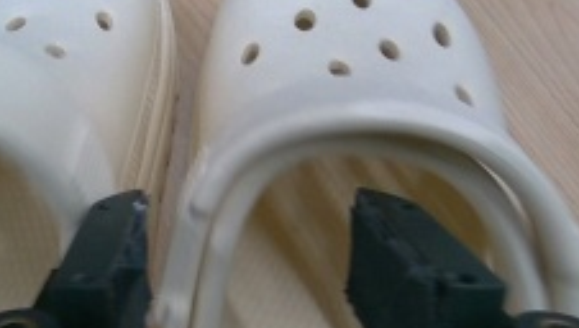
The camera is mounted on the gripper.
1. Which of the spot at (331, 193) or the spot at (421, 244) is the shorter distance from the camera?
spot at (421, 244)
2. distance from camera to the spot at (516, 326)? Measure in m.
0.075
3. The spot at (183, 75) is how far from the spot at (516, 326)? Measure in m.
0.199
4. I need to know: is the spot at (183, 75) over 0.2 m from the camera? Write 1 for yes and 0 for no.
1
5. Estimate depth: the spot at (518, 126). Measure in m.
0.248
6. What's nearer the camera in this picture, the spot at (288, 319) or the spot at (206, 3)?
spot at (288, 319)
